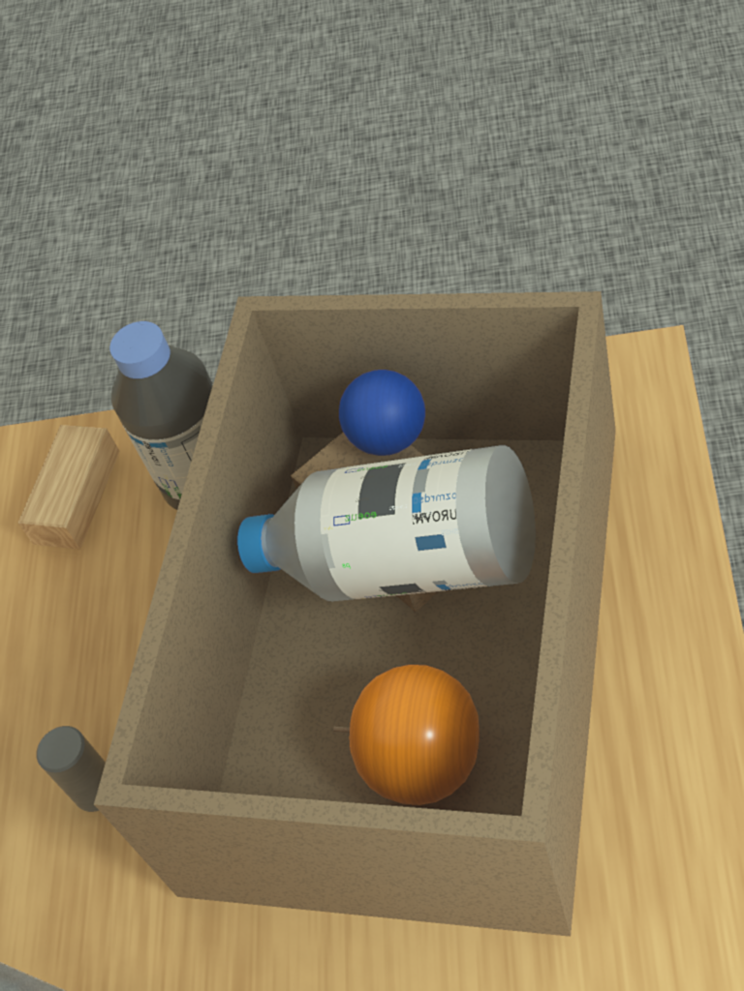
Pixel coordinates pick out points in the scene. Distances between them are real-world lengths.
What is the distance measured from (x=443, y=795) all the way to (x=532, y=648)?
0.350ft

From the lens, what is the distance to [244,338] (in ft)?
2.564

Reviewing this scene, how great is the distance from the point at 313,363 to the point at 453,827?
0.317 m

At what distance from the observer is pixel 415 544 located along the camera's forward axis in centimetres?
68.9

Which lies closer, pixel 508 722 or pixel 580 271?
pixel 508 722

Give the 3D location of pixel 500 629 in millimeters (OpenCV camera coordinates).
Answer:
(70, 73, 781)

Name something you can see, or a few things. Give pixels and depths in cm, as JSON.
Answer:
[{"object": "ball", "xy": [382, 412], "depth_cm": 76.7}]

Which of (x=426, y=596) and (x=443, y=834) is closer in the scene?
(x=443, y=834)

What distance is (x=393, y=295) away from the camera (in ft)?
2.549

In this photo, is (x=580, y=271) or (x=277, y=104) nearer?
(x=580, y=271)

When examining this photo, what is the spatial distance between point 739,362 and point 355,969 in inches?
48.07

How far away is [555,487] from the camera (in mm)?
827

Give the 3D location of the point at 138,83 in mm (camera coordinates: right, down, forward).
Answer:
(-376, -662, 2316)

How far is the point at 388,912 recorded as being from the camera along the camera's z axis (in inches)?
27.45

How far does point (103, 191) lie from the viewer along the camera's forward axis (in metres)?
2.182

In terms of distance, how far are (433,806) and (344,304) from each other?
10.64 inches

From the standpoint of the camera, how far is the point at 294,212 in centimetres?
206.9

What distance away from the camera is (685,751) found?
2.374ft
